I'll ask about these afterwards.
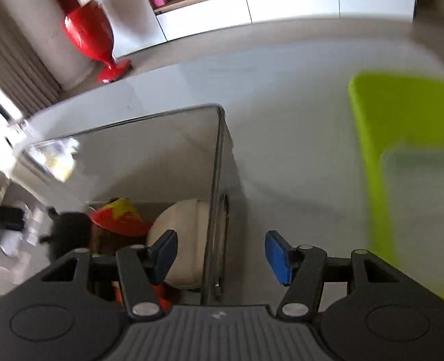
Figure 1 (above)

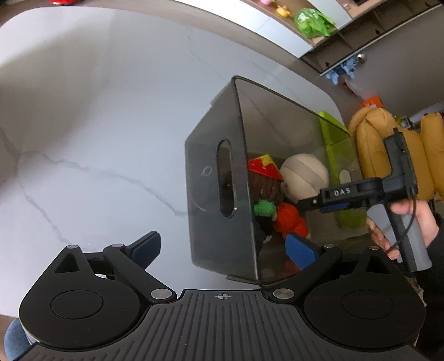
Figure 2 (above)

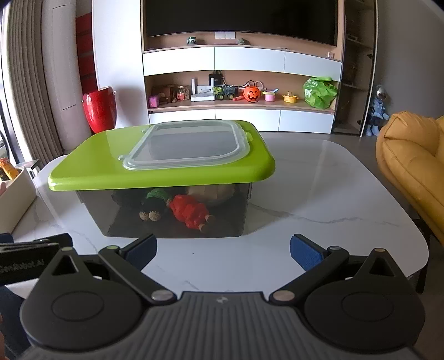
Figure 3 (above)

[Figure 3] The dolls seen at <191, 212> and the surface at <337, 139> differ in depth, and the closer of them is the dolls seen at <191, 212>.
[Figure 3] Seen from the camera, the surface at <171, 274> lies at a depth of 32.2 cm.
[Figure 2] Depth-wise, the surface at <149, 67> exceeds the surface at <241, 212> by 14.0 cm.
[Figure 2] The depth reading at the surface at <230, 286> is 28.7 cm.
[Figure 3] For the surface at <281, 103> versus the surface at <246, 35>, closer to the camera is the surface at <246, 35>.
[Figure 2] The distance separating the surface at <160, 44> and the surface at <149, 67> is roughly 8.2 cm.
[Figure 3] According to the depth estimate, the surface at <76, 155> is 32.5 cm from the camera.
